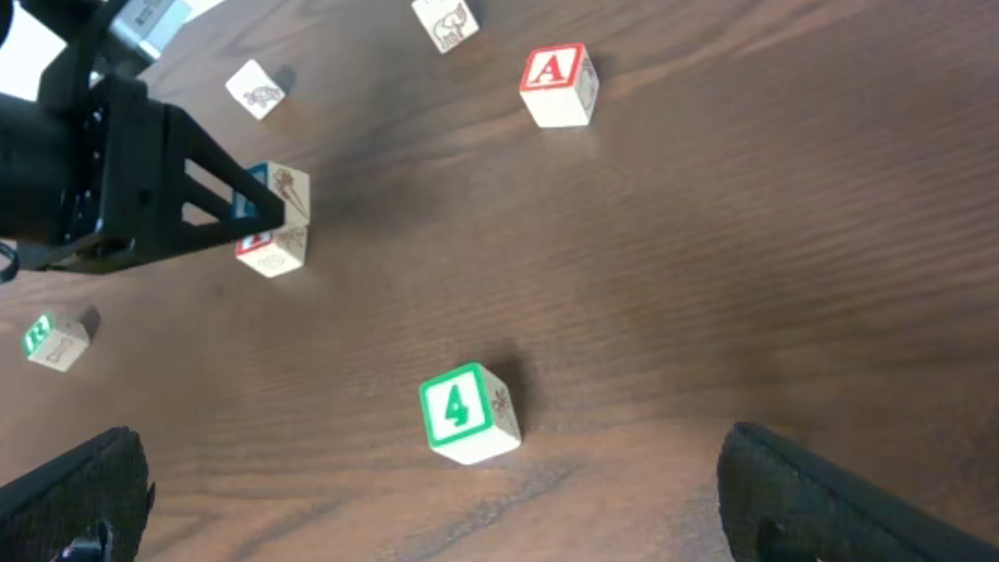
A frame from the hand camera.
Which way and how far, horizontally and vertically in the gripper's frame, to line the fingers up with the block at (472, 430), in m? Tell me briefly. You'd move 0.019 m right and 0.091 m down.
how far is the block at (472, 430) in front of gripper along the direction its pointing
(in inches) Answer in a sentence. Measured along the approach axis, the fingertips are short of the block at (472, 430) by 4.5 in.
